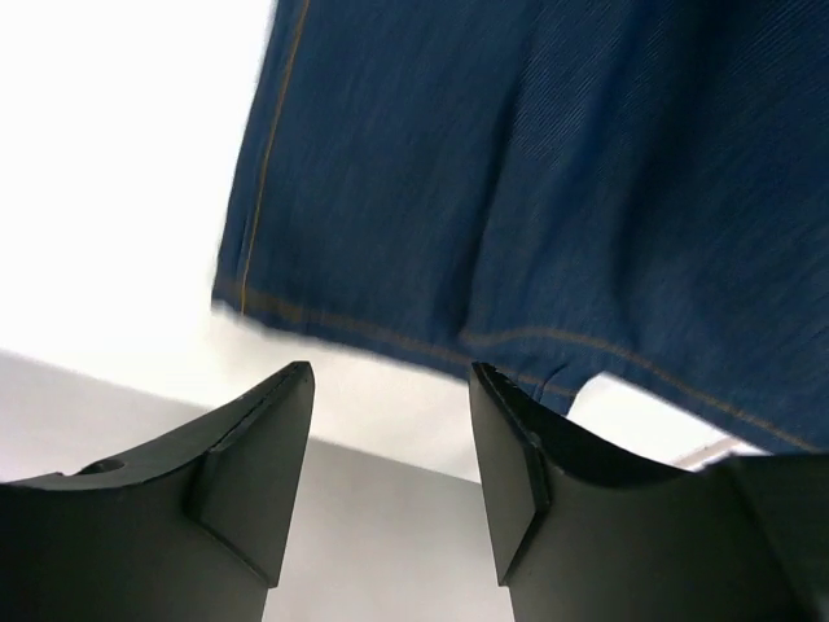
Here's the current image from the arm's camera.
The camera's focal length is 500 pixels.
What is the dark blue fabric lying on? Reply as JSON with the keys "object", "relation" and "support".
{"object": "dark blue fabric", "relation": "on", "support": "white surface"}
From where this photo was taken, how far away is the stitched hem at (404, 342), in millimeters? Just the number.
205
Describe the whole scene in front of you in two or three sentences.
A piece of dark blue, denim-like cloth with orange-brown stitching along its edges lies on a bright white surface, with some folds in it. Two dark gripper fingers reach in from the bottom of the view, near the cloth's lower edge. A plain pale grey area shows beyond the edge of the white surface.
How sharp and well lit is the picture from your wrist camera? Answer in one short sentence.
The picture is somewhat soft, with the white surface very bright and overexposed.
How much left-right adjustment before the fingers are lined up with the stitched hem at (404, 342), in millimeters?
4 right
